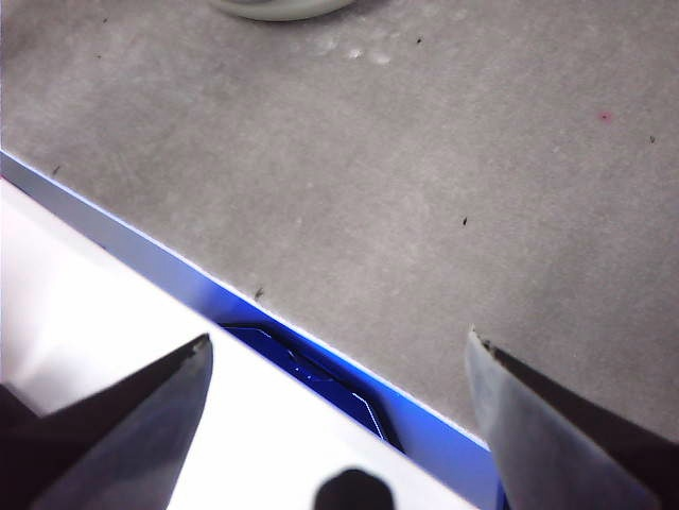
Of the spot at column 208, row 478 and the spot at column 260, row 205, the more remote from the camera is the spot at column 260, row 205.
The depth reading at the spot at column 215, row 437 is 0.33m.
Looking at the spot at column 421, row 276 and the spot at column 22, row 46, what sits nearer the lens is the spot at column 421, row 276.
